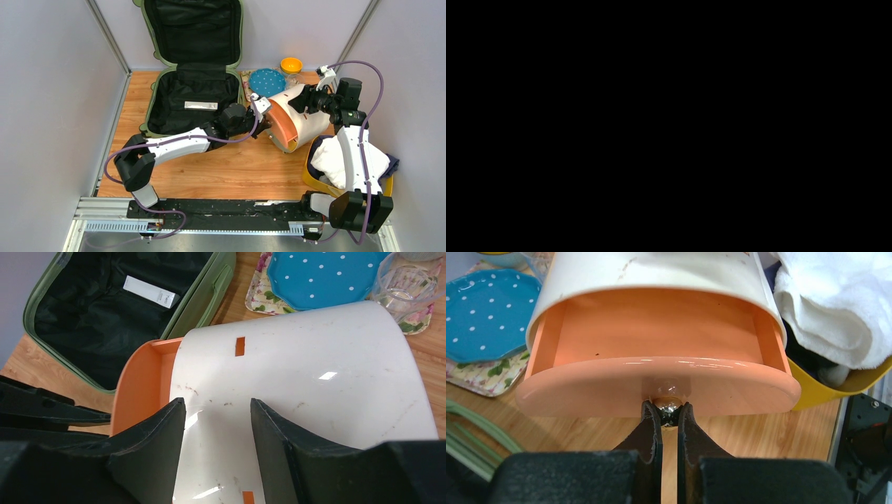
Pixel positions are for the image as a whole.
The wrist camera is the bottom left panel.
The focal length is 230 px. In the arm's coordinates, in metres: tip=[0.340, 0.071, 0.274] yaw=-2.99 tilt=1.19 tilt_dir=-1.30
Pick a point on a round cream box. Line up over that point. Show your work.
Round cream box: pixel (315, 367)
Where the gripper would land: (218, 407)
Gap right in the image ≈ 0.068 m
Gap up in the image ≈ 0.024 m
Image right, in the arm's axes = (cos(yaw), sin(yaw)) = (cos(-2.99), sin(-2.99)) = (-0.989, -0.151)
Image up, in the arm's axes = (-sin(yaw), cos(yaw)) = (0.151, -0.989)
Move = gap right × image right + gap up × image up = 0.068 × (-0.989, -0.151) + 0.024 × (0.151, -0.989) = (-0.064, -0.034) m
New position = tip + move = (0.340, 0.071) + (-0.064, -0.034) = (0.276, 0.037) m
Length of the move = √((-0.064)² + (-0.034)²) = 0.072 m
Lined up already (within 0.02 m)? 0.072 ≥ 0.02, so no
